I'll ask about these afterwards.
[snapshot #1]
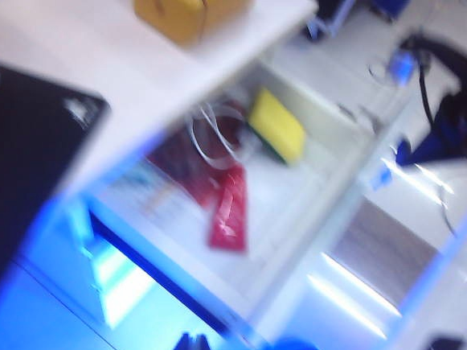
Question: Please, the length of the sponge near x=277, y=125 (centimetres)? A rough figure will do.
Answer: ~11 cm

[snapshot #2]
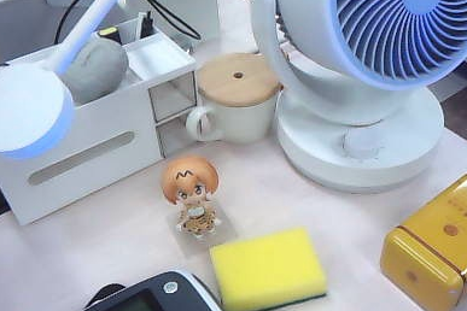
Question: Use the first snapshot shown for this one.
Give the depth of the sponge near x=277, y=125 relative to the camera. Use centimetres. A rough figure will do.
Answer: ~54 cm

